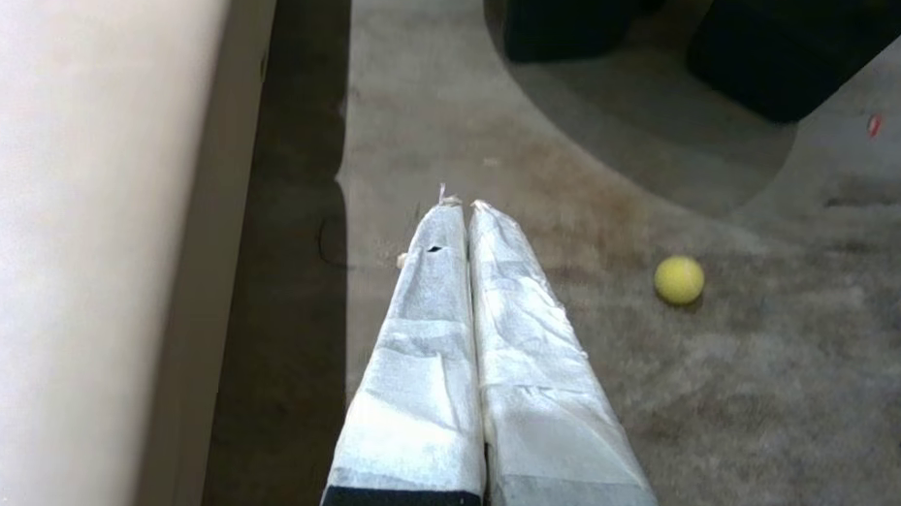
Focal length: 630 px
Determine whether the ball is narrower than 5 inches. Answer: yes
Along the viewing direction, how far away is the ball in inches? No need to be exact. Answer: 34 inches
